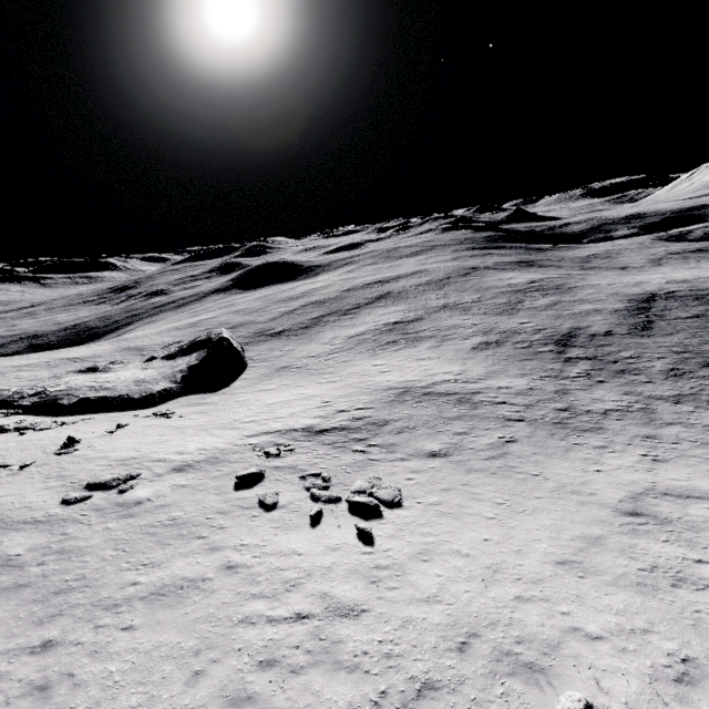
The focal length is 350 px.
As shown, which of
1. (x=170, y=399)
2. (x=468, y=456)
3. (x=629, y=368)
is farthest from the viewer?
(x=170, y=399)

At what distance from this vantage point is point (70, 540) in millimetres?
12180

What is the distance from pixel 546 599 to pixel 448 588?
2.55 meters

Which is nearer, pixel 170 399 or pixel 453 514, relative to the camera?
pixel 453 514

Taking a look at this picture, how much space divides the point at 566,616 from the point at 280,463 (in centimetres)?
1290

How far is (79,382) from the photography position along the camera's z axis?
37.3 meters

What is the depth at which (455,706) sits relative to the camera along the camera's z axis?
22.5ft

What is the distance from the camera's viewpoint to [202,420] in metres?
26.4

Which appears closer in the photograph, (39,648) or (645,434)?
(39,648)

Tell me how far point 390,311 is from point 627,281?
119 ft

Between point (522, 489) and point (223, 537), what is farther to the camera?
point (522, 489)

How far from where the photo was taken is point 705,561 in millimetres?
10977

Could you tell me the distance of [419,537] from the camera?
1201cm

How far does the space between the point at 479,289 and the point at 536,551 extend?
187 feet

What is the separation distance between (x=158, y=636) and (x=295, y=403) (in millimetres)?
19646

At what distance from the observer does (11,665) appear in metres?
7.92

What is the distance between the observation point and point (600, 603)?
934 centimetres

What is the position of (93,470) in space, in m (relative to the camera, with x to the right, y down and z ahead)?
(-12.91, 5.73, 17.55)

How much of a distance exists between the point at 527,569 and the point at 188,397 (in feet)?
112

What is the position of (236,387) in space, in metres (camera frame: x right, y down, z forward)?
(-12.82, 3.55, 38.53)

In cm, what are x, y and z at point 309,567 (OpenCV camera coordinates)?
(-134, 637, 1059)

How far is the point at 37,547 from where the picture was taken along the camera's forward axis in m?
11.8

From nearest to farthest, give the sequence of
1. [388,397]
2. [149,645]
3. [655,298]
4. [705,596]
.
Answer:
[149,645] → [705,596] → [388,397] → [655,298]
